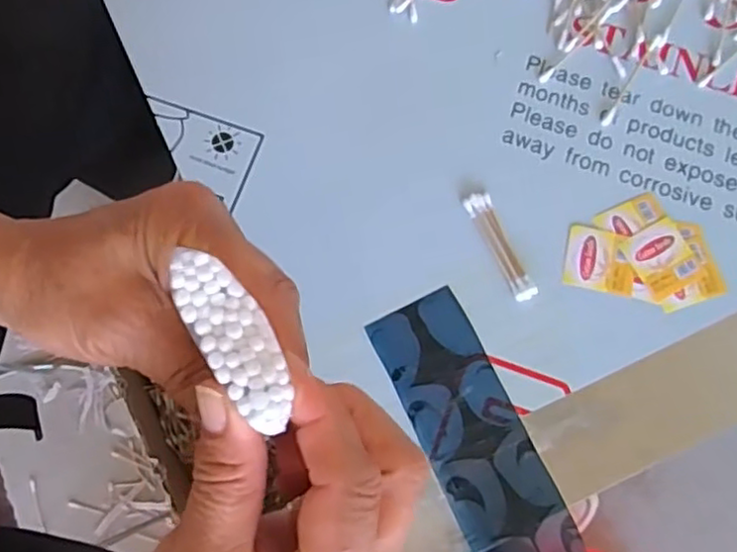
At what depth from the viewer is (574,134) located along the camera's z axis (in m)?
0.444

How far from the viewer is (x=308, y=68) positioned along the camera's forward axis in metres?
0.448

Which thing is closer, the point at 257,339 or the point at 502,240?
the point at 257,339

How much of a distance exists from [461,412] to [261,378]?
0.234 meters

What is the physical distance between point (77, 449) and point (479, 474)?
0.591 metres

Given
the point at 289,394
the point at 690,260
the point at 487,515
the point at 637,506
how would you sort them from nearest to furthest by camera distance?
the point at 289,394 < the point at 487,515 < the point at 690,260 < the point at 637,506

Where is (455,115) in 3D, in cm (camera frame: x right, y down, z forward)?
(5.7, -10.7, 44.3)

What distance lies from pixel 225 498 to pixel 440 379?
0.232 meters

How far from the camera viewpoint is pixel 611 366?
410 mm

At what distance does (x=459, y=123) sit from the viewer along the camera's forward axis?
0.441 meters

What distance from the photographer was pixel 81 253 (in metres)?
0.212

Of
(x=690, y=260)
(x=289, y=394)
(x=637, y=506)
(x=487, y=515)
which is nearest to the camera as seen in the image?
(x=289, y=394)

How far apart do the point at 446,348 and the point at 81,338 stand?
0.243 m

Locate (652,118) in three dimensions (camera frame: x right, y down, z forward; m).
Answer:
(0.187, -0.105, 0.449)

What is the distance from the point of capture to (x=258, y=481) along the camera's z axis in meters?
0.192

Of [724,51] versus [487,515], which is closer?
[487,515]

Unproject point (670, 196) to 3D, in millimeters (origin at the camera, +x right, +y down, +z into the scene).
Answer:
(194, -51, 438)

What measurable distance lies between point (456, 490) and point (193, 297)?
0.833 feet

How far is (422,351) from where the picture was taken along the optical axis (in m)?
0.406

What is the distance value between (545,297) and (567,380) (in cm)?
5.2

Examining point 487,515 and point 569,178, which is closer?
point 487,515

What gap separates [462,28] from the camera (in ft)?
1.497

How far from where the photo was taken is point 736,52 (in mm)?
460
